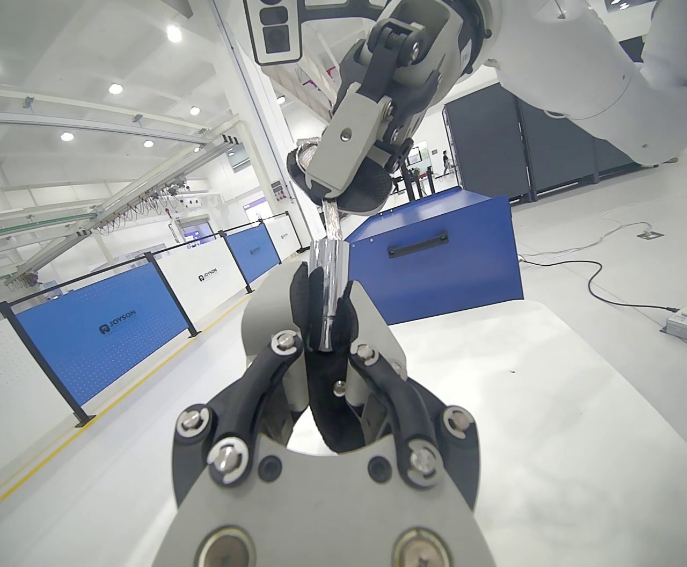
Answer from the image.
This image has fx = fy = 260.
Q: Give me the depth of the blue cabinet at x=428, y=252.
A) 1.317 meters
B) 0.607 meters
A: B
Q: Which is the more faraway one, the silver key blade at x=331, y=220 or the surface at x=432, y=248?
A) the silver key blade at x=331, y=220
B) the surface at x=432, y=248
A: B
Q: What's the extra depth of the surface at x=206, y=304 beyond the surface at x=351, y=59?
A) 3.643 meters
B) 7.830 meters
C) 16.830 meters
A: A
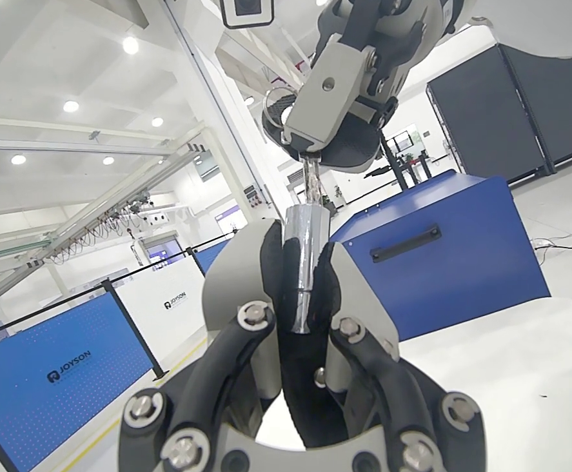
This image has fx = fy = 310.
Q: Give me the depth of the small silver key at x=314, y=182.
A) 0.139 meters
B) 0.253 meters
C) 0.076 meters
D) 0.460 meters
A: A
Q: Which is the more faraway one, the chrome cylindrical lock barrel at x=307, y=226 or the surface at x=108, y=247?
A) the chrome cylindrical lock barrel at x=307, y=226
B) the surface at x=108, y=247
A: B
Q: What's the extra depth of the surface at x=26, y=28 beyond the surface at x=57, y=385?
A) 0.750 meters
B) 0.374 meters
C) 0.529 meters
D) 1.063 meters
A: D
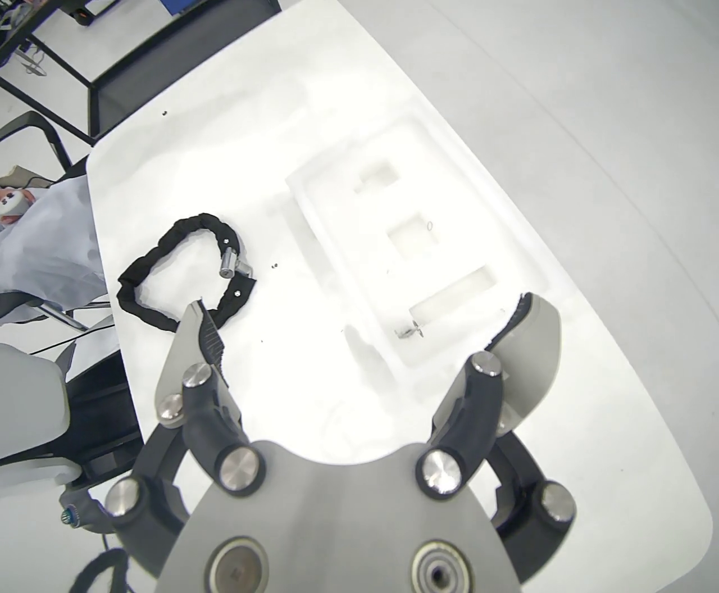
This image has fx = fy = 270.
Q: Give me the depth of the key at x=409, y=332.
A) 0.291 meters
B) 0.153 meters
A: A
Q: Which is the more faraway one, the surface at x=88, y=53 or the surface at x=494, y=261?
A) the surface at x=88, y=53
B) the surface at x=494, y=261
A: A
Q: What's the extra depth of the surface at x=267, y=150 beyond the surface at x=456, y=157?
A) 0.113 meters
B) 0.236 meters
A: A
